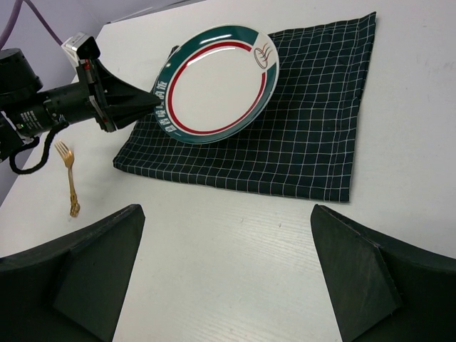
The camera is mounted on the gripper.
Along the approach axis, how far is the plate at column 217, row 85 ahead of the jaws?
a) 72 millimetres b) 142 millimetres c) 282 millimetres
c
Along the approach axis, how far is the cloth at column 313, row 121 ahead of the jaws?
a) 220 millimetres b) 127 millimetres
a
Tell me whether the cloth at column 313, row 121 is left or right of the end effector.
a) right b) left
a
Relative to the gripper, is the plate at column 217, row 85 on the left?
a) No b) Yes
b
